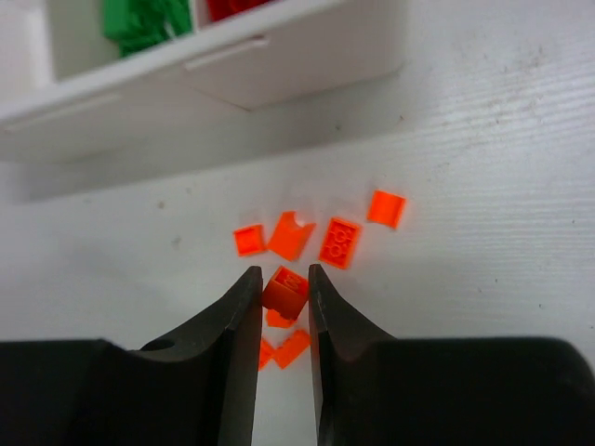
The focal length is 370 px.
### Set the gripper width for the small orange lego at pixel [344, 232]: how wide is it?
I'd estimate 1.7 centimetres.

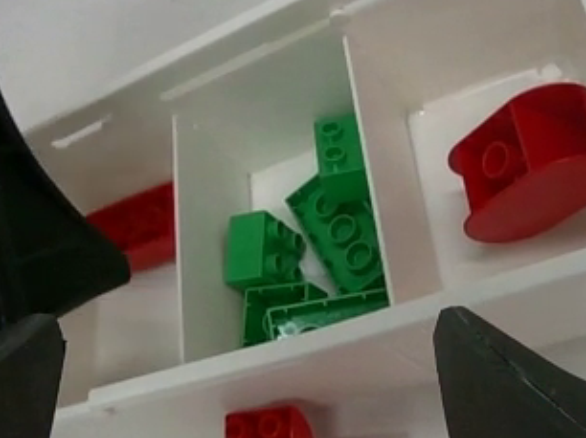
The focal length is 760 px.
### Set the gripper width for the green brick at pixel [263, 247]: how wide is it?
I'd estimate 3.5 centimetres.

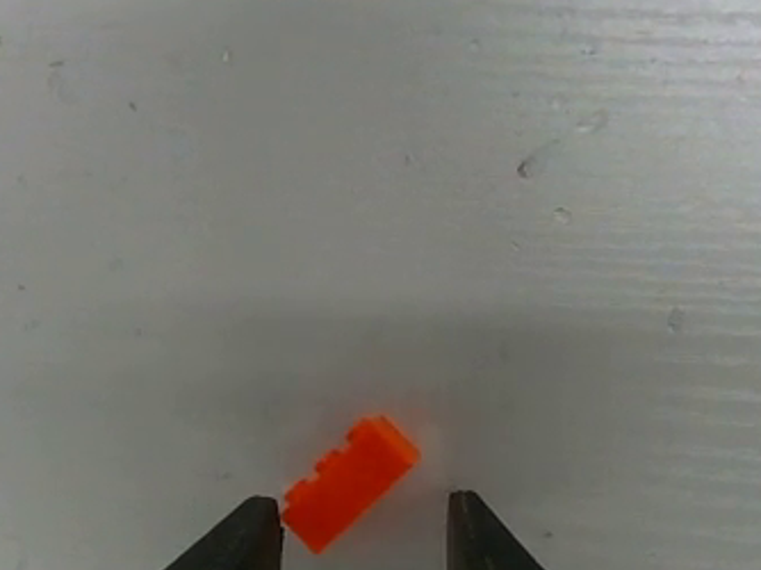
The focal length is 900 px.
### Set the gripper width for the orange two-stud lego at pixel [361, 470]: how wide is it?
I'd estimate 1.2 centimetres.

